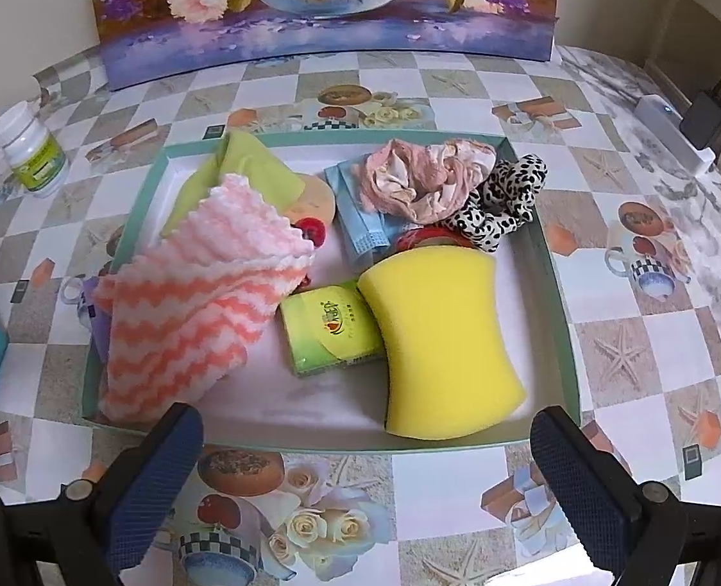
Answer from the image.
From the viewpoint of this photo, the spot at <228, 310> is 20.1 centimetres away.
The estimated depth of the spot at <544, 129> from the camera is 34.1 centimetres.
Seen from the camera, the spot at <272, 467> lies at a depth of 20.6 centimetres.
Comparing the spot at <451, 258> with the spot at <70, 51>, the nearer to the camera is the spot at <451, 258>.
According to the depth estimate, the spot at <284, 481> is 20.3 centimetres from the camera.
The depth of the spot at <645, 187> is 30.8 centimetres.
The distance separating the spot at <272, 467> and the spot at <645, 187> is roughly 40.5 centimetres.
